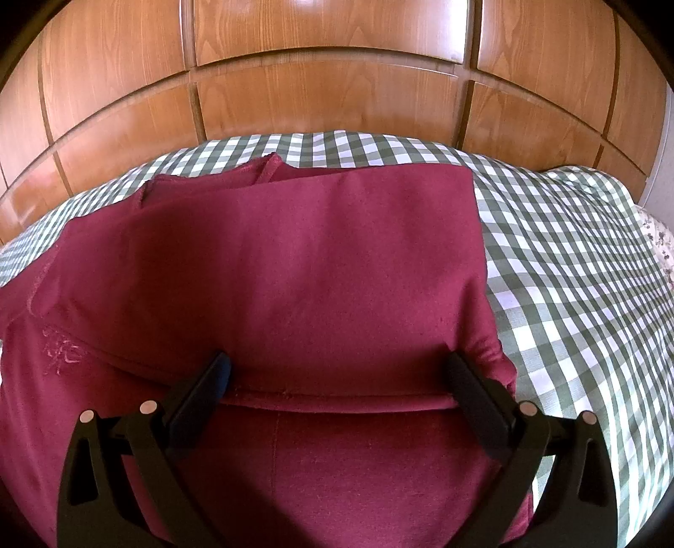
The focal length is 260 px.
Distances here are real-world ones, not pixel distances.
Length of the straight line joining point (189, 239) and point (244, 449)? roughly 11.6 cm
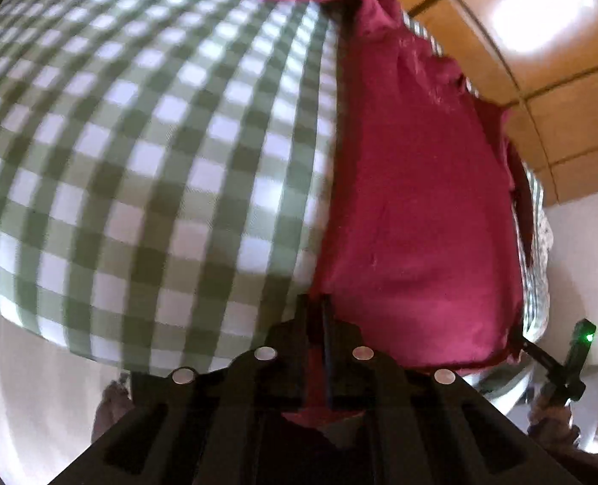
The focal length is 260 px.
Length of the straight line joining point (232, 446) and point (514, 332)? roughly 40.7 cm
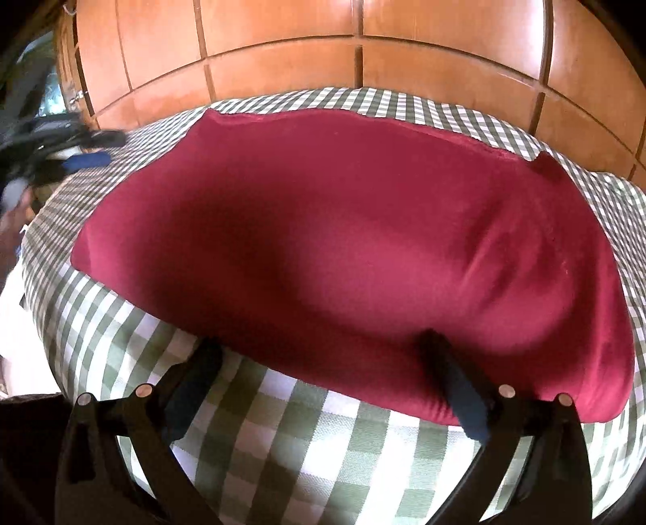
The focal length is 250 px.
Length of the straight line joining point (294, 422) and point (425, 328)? roughly 7.3 cm
